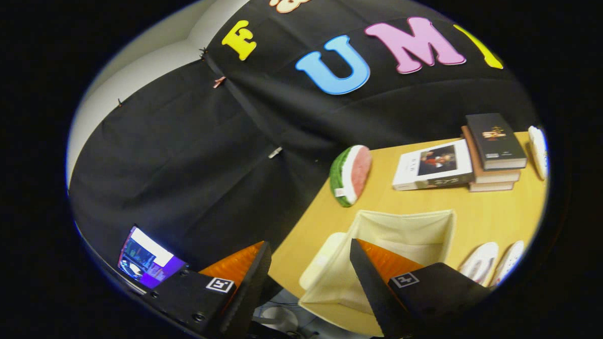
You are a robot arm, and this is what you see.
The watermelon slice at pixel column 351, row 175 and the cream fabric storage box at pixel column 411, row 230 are 33 centimeters apart.
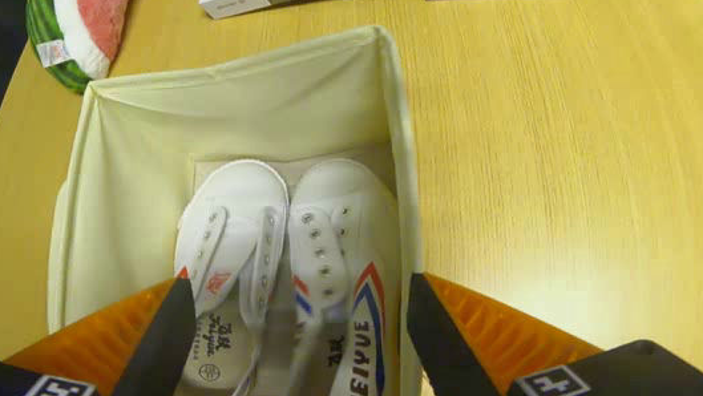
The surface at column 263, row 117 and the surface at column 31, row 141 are 40 centimeters apart.
